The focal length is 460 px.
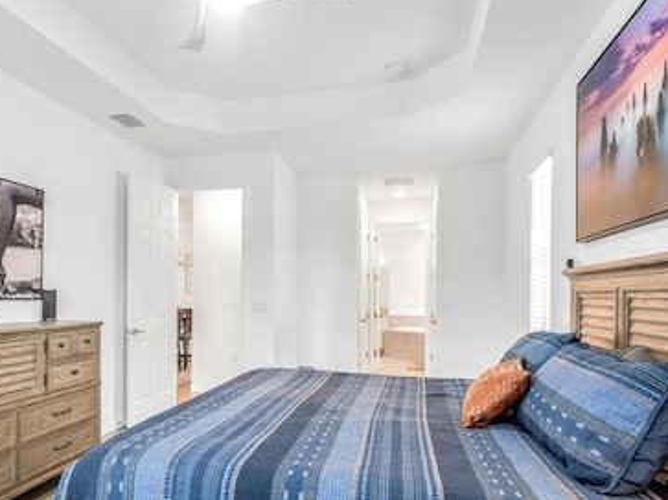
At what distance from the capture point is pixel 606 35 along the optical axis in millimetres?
2553

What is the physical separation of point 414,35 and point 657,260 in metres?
2.13

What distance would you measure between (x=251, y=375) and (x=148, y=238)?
6.84 ft

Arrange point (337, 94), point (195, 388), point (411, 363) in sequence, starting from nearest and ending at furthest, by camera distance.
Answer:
point (337, 94)
point (195, 388)
point (411, 363)

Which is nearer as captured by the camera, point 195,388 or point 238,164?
point 238,164

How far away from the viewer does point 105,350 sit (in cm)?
365

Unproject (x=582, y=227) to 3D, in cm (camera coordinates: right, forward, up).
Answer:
(130, 266, 10)

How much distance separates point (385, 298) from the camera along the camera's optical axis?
979 centimetres

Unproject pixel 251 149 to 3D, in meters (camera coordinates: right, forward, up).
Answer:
(-0.86, 4.59, 0.96)

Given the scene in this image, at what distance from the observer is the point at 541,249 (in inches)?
146

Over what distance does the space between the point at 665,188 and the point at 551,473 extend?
116cm

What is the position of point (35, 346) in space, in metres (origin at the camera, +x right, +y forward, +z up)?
(-1.76, 2.45, -0.57)

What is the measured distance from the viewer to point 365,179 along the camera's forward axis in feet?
18.9

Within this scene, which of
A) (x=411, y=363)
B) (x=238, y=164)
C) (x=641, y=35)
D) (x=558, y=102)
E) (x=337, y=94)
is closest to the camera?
(x=641, y=35)

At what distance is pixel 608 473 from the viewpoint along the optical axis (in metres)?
1.24

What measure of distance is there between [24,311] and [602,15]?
3.79 m

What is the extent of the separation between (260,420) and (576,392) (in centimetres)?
109

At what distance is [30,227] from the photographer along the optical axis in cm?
298

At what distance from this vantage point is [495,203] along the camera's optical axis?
5150mm

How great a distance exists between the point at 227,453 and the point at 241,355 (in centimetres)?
335

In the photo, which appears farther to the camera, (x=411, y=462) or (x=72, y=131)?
(x=72, y=131)

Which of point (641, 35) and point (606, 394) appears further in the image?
point (641, 35)

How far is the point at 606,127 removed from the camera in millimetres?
2395
